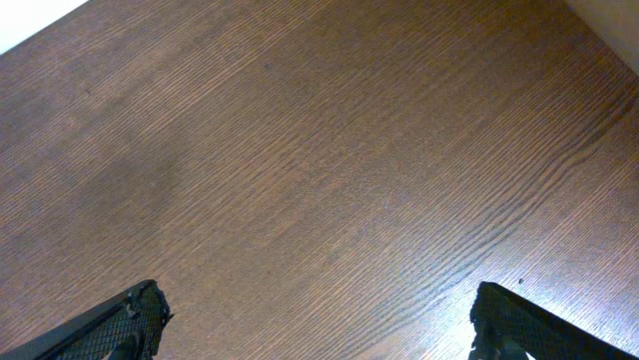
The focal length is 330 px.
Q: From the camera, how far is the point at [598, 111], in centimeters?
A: Approx. 30 centimeters.
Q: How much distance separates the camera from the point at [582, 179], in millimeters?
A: Approx. 287 millimeters.
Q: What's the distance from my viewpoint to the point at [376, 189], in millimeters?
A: Approx. 288 millimeters.
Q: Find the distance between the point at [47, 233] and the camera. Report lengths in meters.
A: Approx. 0.28 meters.
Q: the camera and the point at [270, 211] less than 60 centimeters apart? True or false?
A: True.
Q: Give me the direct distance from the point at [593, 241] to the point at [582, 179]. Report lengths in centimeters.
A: Approx. 5 centimeters.
